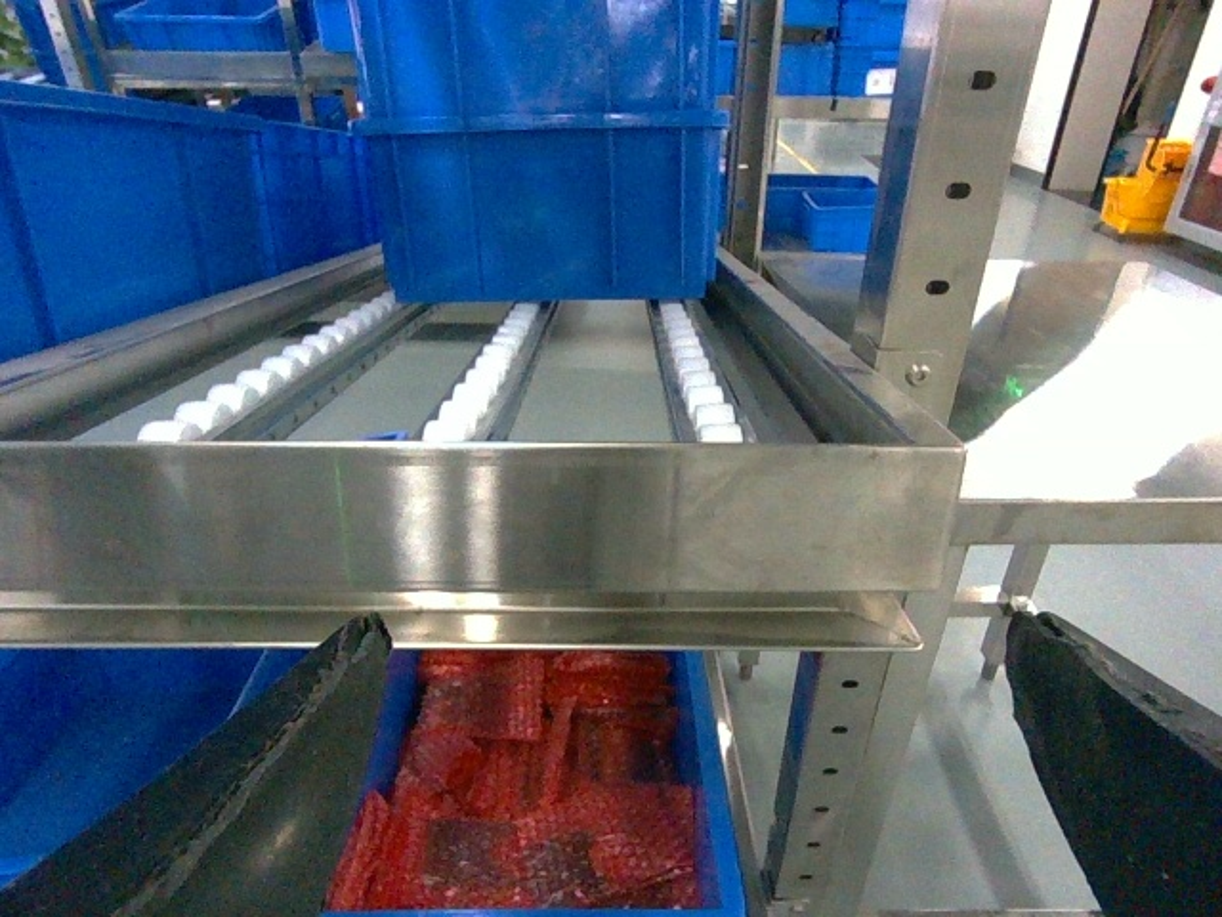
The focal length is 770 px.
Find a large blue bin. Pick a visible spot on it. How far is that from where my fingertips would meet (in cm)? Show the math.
Where the fingertips would meet: pixel (692, 649), depth ≈ 10.1 cm
Large blue bin: pixel (566, 205), depth ≈ 71.5 cm
Ahead = object depth − fingertip depth = 71.5 − 10.1 = 61.4 cm
Right of the fingertips ≈ -6.3 cm
Down from the fingertips ≈ -27.4 cm
Total distance = √(ahead² + right² + down²) = √(61.4² + (-6.3)² + (-27.4)²) = 67.5 cm
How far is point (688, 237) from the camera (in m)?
0.723
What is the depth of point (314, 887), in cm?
8.2
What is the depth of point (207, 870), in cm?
6.2
